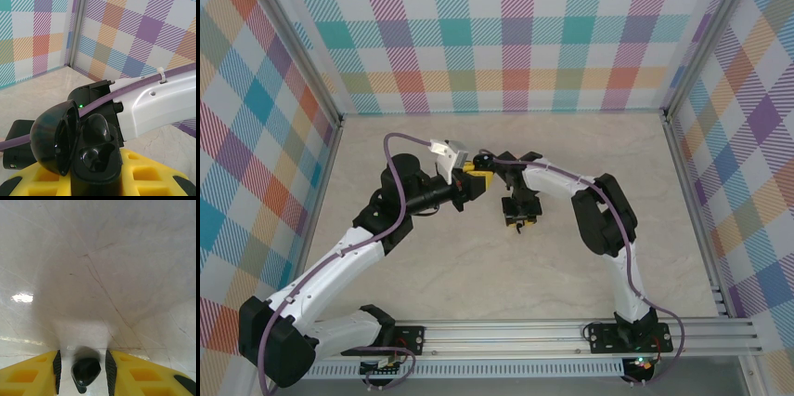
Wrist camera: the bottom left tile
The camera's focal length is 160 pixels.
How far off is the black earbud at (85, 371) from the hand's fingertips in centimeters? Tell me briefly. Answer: Close to 0.8 cm.
